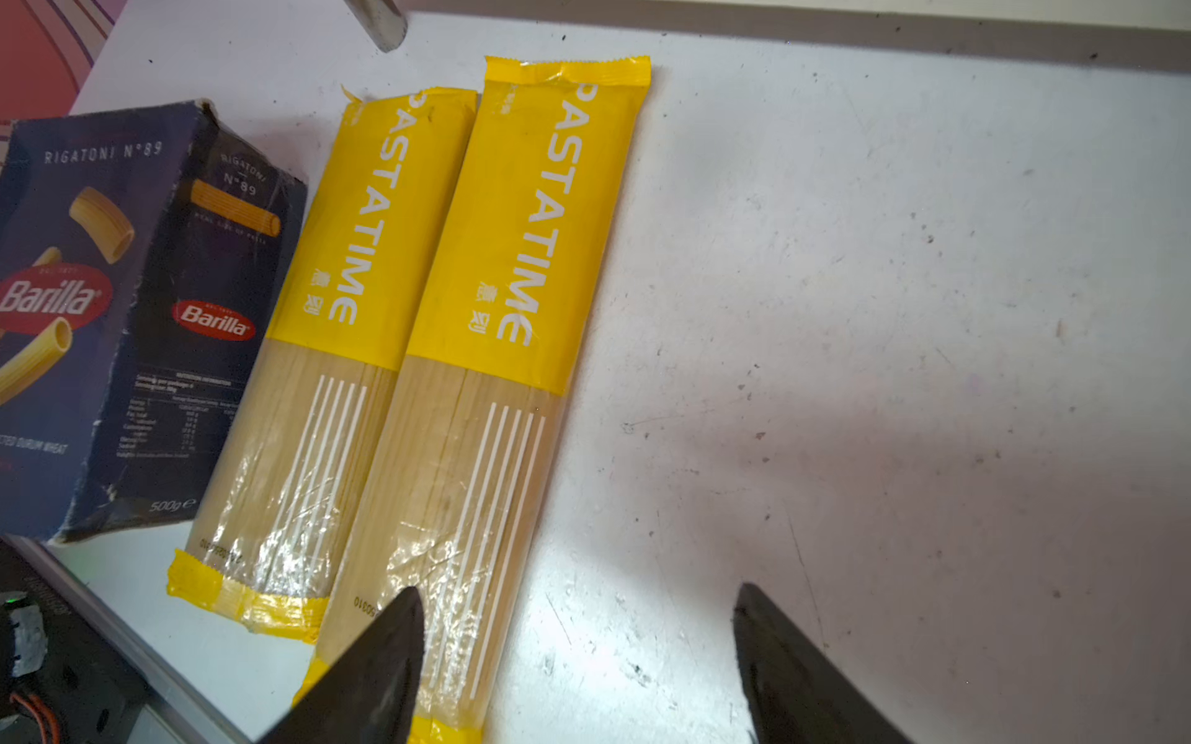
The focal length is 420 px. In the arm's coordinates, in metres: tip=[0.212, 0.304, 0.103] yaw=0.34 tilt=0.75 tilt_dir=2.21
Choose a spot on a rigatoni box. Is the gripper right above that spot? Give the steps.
Rigatoni box: at (95, 308)
Going straight down, the gripper lands at: (623, 548)
Error right in the picture: about -0.233 m
Error up in the picture: about 0.102 m
Picture right, in the arm's axes = (cos(yaw), sin(yaw)) = (cos(0.34), sin(0.34)) = (0.943, 0.333)
Picture up, in the arm's axes = (-sin(yaw), cos(yaw)) = (-0.333, 0.943)
Move = error right * picture right + error up * picture up = -0.233 * (0.943, 0.333) + 0.102 * (-0.333, 0.943) = (-0.254, 0.019) m
New position = tip + move = (0.212, 0.304) + (-0.254, 0.019) = (-0.042, 0.323) m
Length of the move = sqrt((-0.254)^2 + 0.019^2) = 0.255 m
Lined up (within 0.02 m)? 0.255 >= 0.02, so no
